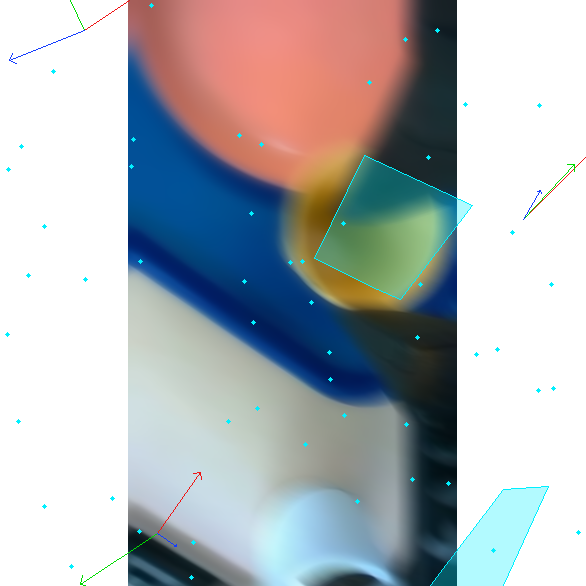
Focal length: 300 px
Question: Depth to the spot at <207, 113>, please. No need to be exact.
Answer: 24 centimeters

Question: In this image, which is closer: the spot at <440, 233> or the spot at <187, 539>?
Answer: the spot at <440, 233>

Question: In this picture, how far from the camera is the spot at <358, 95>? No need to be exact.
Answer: 26 centimeters

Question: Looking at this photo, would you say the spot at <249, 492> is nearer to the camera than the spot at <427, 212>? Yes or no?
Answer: no

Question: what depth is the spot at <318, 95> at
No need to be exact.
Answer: 26 centimeters

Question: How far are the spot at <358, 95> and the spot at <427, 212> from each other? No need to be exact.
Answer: 15 centimeters

